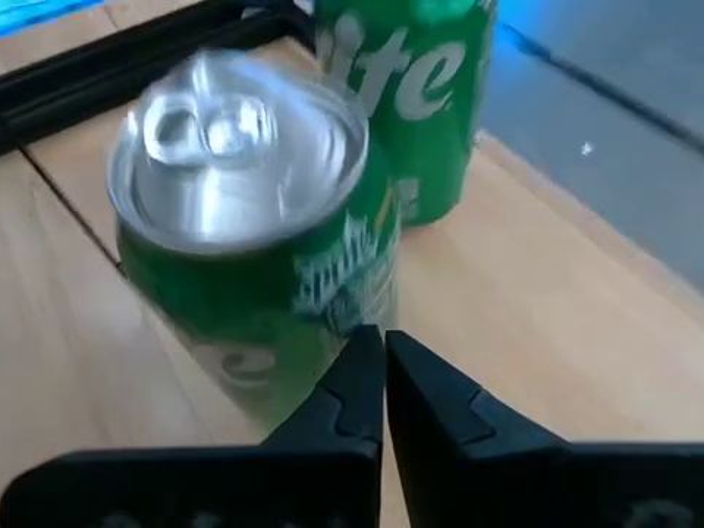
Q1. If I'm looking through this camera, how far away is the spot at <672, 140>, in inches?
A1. 59.9 in

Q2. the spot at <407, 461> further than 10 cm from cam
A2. no

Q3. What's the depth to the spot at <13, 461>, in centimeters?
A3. 23.0 cm

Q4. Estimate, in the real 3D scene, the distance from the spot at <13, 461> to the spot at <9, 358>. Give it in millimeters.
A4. 60 mm

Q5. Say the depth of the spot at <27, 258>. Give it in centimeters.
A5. 30.3 cm

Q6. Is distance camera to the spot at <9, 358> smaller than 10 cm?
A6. no

